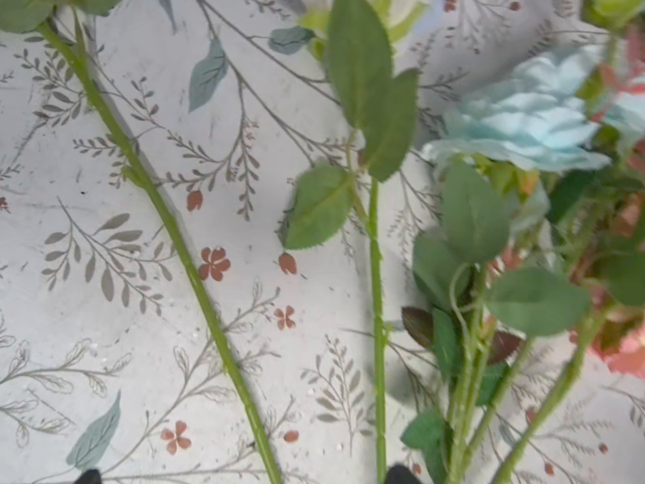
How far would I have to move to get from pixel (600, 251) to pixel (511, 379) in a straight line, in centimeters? 8.3
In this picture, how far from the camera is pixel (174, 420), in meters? 0.176
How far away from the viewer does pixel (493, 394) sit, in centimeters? 24.2
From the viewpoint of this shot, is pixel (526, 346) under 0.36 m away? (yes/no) Yes
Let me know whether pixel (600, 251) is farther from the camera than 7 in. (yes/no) Yes
